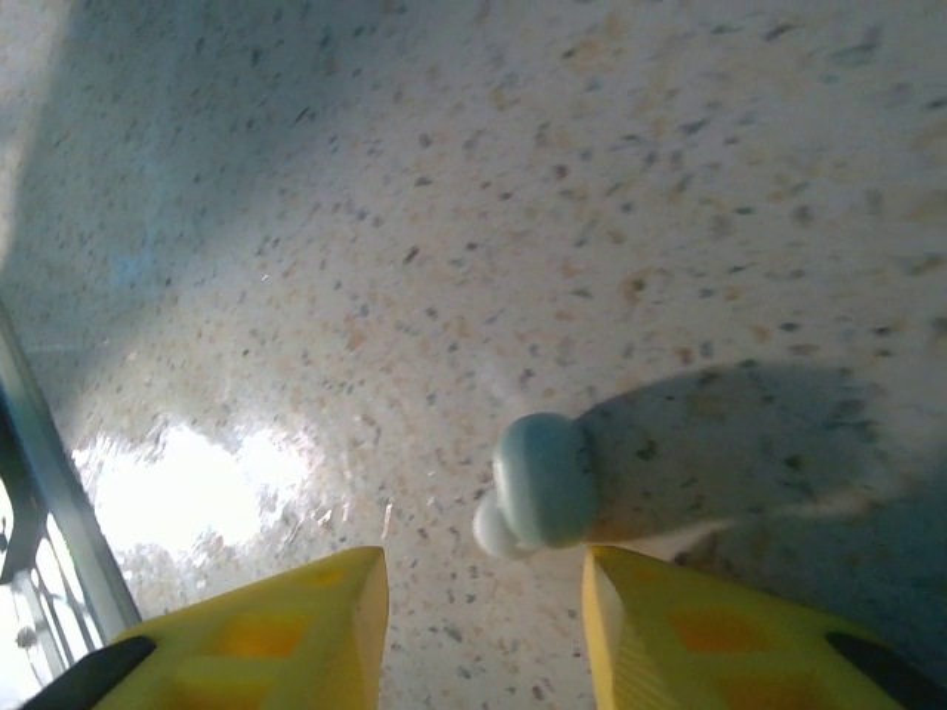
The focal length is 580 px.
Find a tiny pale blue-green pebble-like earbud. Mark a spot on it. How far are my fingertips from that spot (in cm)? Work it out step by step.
Where the fingertips would meet: pixel (484, 576), depth ≈ 9.3 cm
Tiny pale blue-green pebble-like earbud: pixel (548, 494), depth ≈ 8.8 cm
Ahead = object depth - fingertip depth = 8.8 - 9.3 = -0.5 cm
Right of the fingertips ≈ 1.0 cm
Down from the fingertips ≈ -1.4 cm
Distance = √(ahead² + right² + down²) = √((-0.5)² + 1.0² + (-1.4)²) = 1.8 cm
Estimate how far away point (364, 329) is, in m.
0.126
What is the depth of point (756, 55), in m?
0.076
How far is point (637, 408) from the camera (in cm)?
9.0
